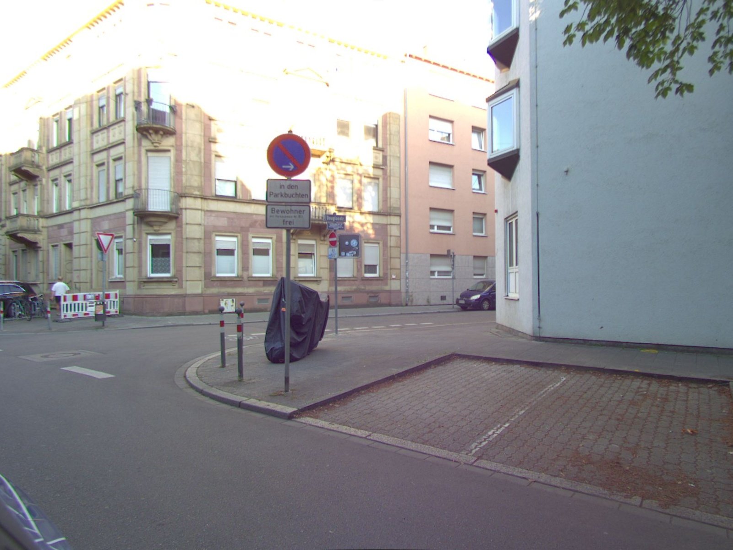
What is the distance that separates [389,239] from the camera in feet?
84.4

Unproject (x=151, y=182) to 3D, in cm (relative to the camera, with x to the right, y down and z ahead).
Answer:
(-931, -392, 2021)

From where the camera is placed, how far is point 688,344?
8175 millimetres

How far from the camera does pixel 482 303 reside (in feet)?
79.1

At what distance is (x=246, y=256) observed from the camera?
70.9ft

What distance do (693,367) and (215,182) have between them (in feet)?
63.4

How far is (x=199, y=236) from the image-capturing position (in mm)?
20452

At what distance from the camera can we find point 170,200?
20.1m

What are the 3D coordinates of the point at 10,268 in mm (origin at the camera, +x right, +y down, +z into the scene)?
(-22480, -371, 29686)

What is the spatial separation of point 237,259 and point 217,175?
3850 millimetres

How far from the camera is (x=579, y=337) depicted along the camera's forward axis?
367 inches

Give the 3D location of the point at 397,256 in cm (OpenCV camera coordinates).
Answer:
(182, -102, 2585)

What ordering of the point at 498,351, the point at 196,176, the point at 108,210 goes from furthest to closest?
the point at 108,210 → the point at 196,176 → the point at 498,351

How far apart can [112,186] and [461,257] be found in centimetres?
1923

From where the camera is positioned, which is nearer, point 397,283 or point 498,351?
point 498,351

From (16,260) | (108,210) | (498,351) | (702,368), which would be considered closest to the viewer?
(702,368)

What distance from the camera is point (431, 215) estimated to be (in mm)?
27597

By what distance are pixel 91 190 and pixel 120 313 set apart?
6627 millimetres

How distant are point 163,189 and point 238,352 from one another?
12899mm

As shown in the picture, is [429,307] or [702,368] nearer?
[702,368]

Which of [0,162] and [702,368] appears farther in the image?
[0,162]

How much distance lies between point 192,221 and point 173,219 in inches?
29.5

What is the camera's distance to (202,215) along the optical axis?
2059cm
